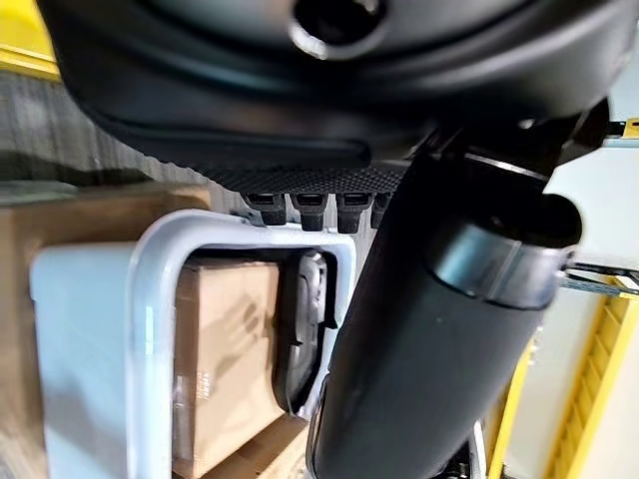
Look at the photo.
The estimated depth of pixel (346, 337) from the camera is 7.3 centimeters.
Taking depth into account, pixel (339, 435) and pixel (346, 337) are 2.6 centimeters apart.
Between pixel (35, 244) and pixel (380, 309), the one lying at greater depth is pixel (35, 244).
By my estimate, pixel (218, 113) is 4.8 centimeters from the camera.
A straight line from pixel (380, 309) to pixel (218, 113) would be 4.5 centimeters long.
Comparing pixel (103, 123) and pixel (55, 143), the more distant object is pixel (55, 143).
The distance between the lens and pixel (339, 435) is 7.7 centimeters.
Straight-line distance, pixel (35, 244) to pixel (103, 123): 51.4 centimeters.
